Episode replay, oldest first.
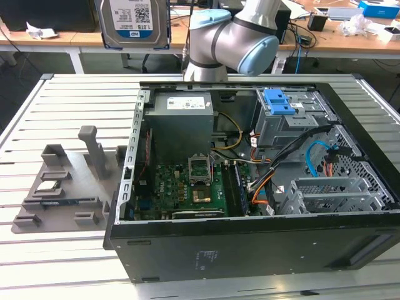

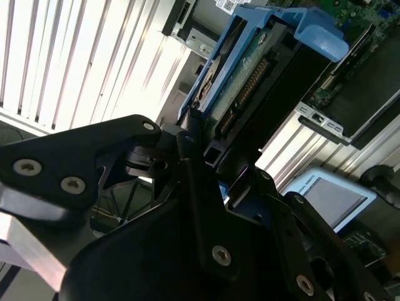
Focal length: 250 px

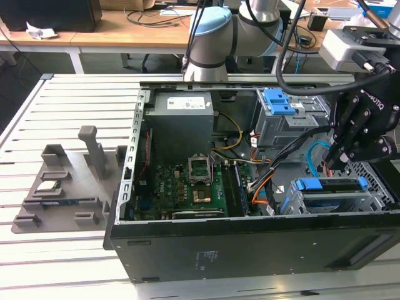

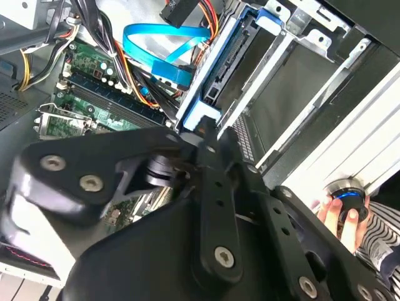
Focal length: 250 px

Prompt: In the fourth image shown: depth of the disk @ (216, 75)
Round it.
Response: 7 in

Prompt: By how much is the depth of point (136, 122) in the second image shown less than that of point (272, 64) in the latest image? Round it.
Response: 3 in

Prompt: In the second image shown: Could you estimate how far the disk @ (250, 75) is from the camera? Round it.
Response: 5 in

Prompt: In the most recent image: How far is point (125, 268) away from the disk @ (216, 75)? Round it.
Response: 6 in

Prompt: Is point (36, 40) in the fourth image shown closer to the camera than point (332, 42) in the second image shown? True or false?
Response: False

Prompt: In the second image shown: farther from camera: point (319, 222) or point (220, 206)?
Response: Point (319, 222)

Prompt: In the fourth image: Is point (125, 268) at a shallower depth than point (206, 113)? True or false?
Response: True

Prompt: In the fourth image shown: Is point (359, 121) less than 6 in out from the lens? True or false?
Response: False

